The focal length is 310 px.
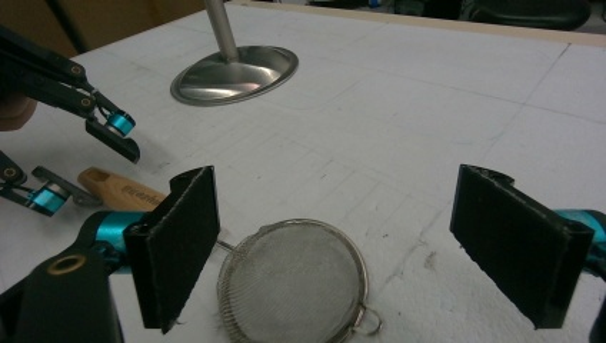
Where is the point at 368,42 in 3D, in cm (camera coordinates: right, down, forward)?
(7.8, -15.4, 37.1)

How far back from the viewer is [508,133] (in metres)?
0.21

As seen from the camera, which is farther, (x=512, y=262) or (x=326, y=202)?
(x=326, y=202)

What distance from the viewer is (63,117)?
33.9cm

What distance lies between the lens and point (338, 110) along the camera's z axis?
0.27 m

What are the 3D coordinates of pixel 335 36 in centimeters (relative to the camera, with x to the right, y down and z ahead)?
(4.2, -17.6, 40.4)

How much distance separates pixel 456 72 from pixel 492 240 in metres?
0.25

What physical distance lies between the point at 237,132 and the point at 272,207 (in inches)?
3.81

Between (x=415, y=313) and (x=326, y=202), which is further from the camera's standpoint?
(x=326, y=202)

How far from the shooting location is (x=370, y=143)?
0.23m

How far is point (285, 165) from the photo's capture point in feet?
0.73

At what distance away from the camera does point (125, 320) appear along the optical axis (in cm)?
15.0

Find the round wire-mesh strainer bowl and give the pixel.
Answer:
(297, 290)

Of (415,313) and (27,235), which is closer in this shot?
(415,313)

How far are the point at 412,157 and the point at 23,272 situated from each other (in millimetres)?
250

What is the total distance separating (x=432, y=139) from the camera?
0.719 feet

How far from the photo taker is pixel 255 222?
18.6 centimetres

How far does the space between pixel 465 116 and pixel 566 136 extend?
6.2cm
